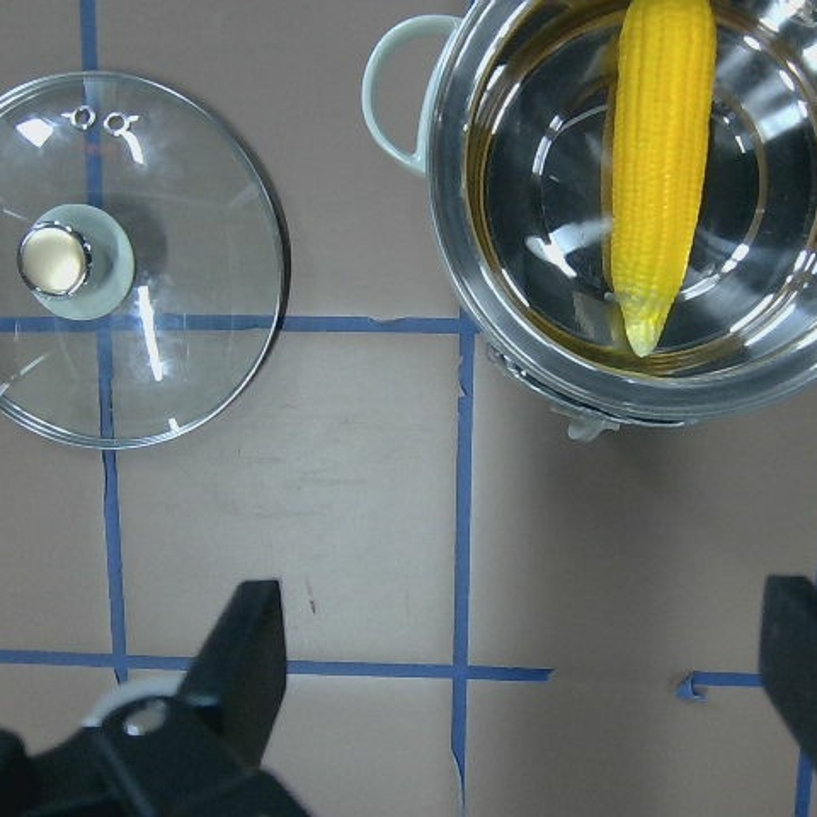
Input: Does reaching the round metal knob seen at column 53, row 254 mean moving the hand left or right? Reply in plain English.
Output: Measured against the claw, the round metal knob seen at column 53, row 254 lies left.
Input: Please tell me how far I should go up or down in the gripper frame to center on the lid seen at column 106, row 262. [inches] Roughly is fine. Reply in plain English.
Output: In gripper coordinates, the vertical correction needed to align with the lid seen at column 106, row 262 is 2 inches up.
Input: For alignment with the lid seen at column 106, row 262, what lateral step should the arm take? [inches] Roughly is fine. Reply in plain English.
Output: Measured left/right from the fingertips, the lid seen at column 106, row 262 sits 9 inches left.
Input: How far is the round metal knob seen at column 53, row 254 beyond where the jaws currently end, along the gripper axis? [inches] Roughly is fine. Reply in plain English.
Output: The axial distance from the jaws to the round metal knob seen at column 53, row 254 is 12 inches.
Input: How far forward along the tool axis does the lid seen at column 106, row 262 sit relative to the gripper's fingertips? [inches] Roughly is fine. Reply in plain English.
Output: The remaining forward travel before the fingers are even with the lid seen at column 106, row 262 is 13 inches.
